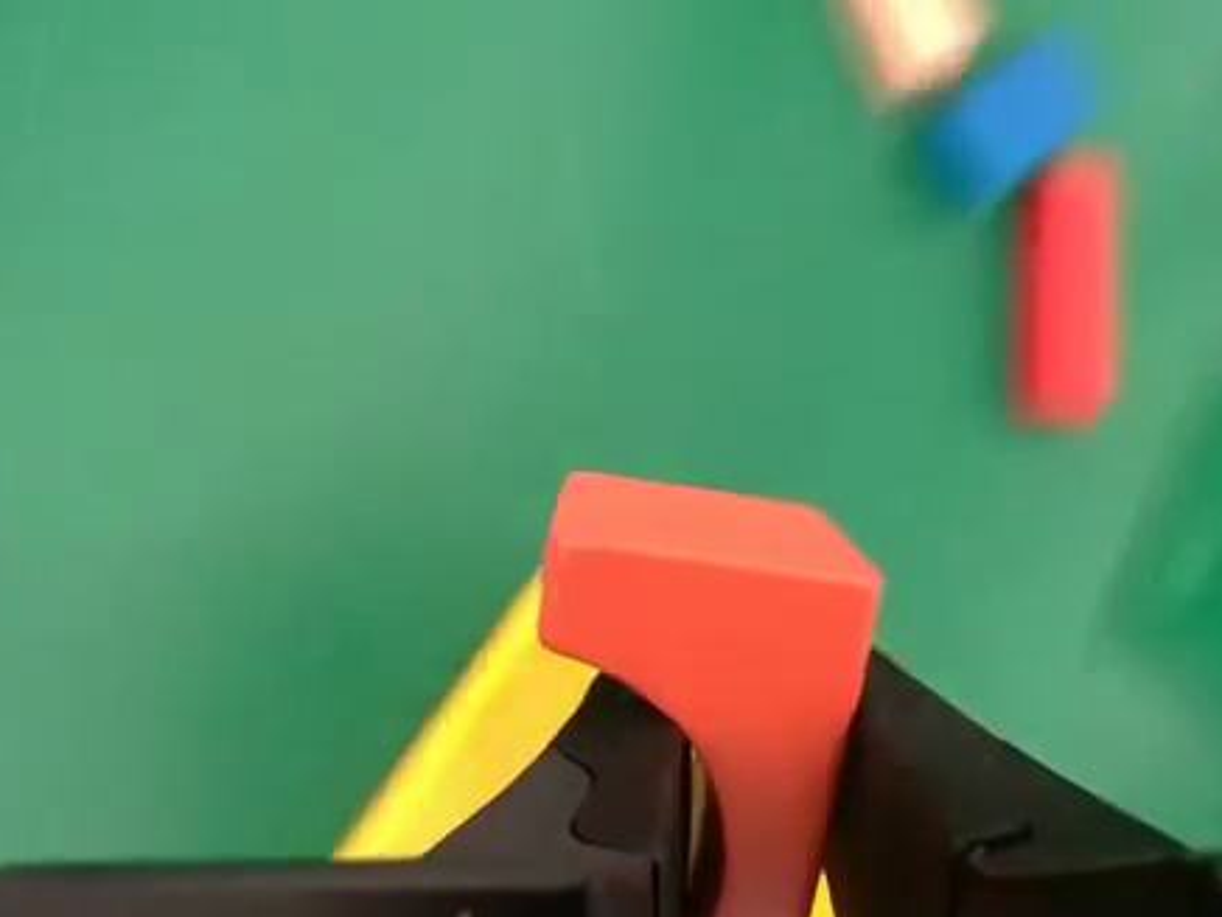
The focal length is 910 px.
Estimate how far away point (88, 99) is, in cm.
18.2
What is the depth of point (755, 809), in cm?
7.8
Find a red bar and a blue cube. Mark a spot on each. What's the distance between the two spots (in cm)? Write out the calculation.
Red bar: pixel (1069, 368), depth ≈ 26.4 cm
Blue cube: pixel (1018, 116), depth ≈ 25.5 cm
Offset across the image ≈ 7.2 cm
Depth offset = 26.4 - 25.5 = 0.9 cm
Straight-line distance = √(offset across the image² + depth offset²) = √(7.2² + 0.9²) = 7.3 cm
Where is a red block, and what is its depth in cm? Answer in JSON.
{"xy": [713, 593], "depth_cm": 7.1}
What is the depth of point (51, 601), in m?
0.175
